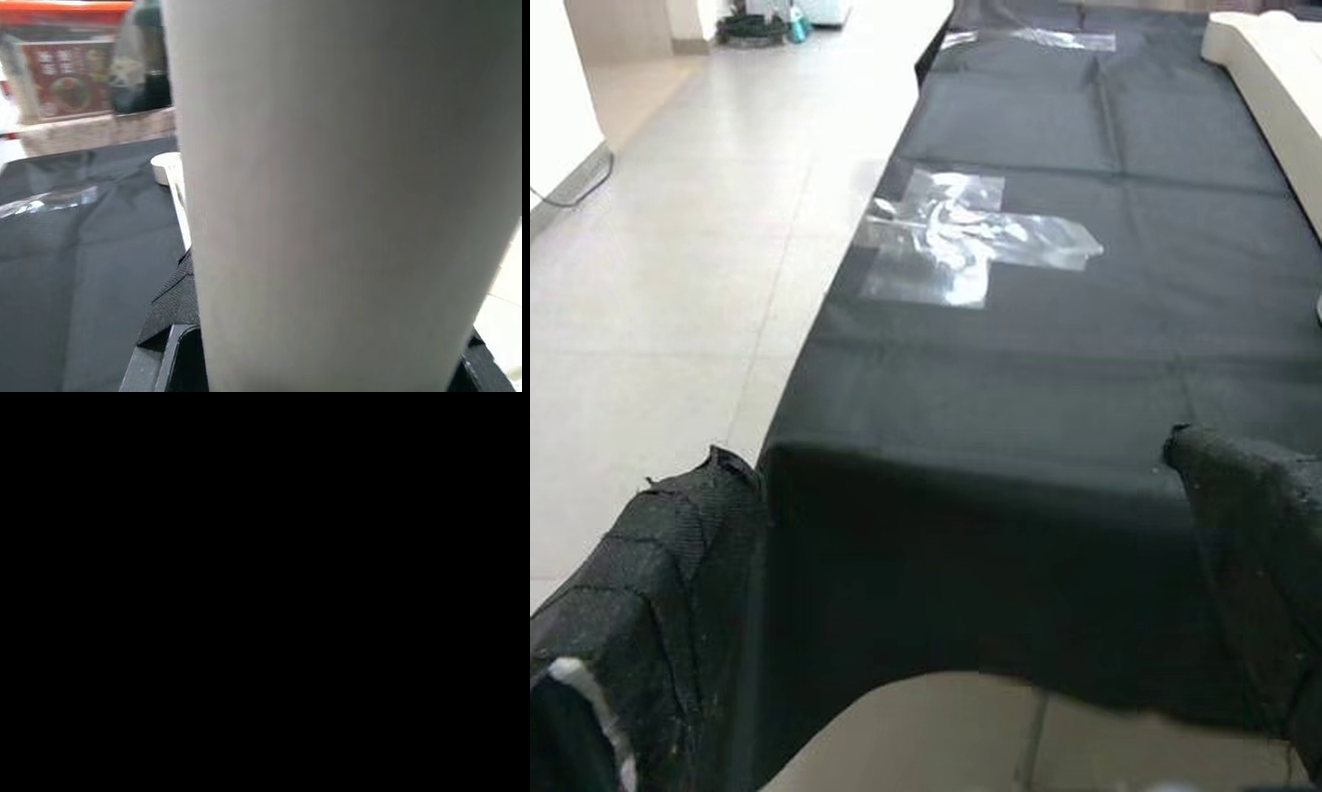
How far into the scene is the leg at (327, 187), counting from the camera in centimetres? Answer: 4.2
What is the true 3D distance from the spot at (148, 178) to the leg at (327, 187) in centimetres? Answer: 53.2
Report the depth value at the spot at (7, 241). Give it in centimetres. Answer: 39.5
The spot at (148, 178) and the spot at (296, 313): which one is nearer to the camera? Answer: spot at (296, 313)
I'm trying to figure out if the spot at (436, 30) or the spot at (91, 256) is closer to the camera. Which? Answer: spot at (436, 30)
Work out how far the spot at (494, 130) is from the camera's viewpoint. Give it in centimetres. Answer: 3.9
